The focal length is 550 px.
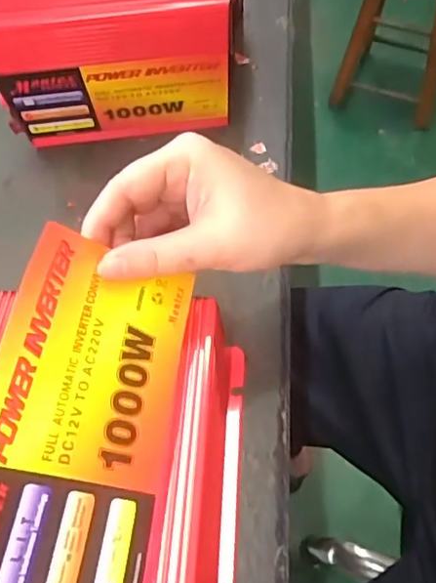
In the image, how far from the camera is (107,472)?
0.791ft

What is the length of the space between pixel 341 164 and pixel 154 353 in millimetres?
1211

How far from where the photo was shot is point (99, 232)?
27.2cm

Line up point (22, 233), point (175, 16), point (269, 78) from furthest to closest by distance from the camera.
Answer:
1. point (269, 78)
2. point (22, 233)
3. point (175, 16)

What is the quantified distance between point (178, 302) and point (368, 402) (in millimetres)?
306

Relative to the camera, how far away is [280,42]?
0.53 meters

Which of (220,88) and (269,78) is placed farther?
(269,78)

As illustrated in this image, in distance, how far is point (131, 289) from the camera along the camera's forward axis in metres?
0.28

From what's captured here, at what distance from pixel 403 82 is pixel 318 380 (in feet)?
4.62

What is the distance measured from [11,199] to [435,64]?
4.095ft

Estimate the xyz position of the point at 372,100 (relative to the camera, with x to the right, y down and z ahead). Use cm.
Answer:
(43.1, -53.6, 147.3)

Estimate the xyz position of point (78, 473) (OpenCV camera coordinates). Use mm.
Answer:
(-57, 73, 236)

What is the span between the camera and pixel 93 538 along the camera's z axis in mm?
231

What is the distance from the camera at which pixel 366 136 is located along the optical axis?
4.644 ft

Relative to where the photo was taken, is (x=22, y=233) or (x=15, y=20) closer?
(x=15, y=20)

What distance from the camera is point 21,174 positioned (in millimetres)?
448

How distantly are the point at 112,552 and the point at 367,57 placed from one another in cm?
160.8

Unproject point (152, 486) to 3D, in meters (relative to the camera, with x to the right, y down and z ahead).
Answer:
(-0.028, 0.083, 0.248)

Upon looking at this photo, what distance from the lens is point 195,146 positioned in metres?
0.27

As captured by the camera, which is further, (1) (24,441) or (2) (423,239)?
(2) (423,239)

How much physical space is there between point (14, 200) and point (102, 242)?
19.3cm

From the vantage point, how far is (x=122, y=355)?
26.3 centimetres

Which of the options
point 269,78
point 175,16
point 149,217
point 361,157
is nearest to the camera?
point 149,217
